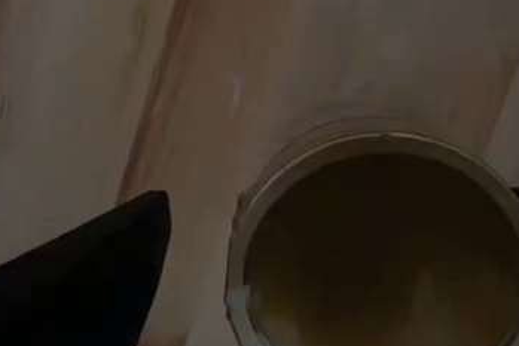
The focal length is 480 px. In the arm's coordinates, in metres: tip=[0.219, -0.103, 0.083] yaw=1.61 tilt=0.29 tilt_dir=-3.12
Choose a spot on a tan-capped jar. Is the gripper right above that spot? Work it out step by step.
Tan-capped jar: at (385, 257)
Where the gripper would land: (340, 213)
Offset right in the picture ≈ 0.007 m
Offset up in the picture ≈ -0.004 m
Picture right, in the arm's axes = (cos(yaw), sin(yaw)) = (cos(1.61), sin(1.61)) = (-0.039, 0.999)
Picture up, in the arm's axes = (-sin(yaw), cos(yaw)) = (-0.999, -0.039)
Move = offset right × picture right + offset up × picture up = 0.007 × (-0.039, 0.999) + (-0.004) × (-0.999, -0.039) = (0.004, 0.007) m
Goal = tip + move = (0.219, -0.103) + (0.004, 0.007) = (0.223, -0.096) m
Length of the move = √(0.004² + 0.007²) = 0.008 m
Lined up (within 0.02 m)? 0.008 < 0.02, so yes
